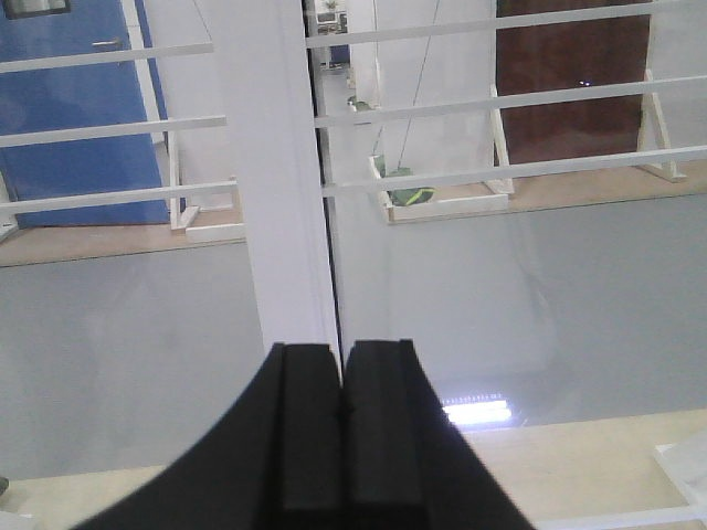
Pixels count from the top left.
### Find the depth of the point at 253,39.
Roughly 45.4 centimetres from the viewpoint.

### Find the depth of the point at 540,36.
Roughly 47.9 centimetres from the viewpoint.

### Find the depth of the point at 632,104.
Roughly 50.1 centimetres from the viewpoint.

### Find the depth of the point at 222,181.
Roughly 53.8 centimetres from the viewpoint.

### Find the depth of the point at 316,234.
Roughly 51.7 centimetres from the viewpoint.

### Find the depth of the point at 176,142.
Roughly 52.5 centimetres from the viewpoint.

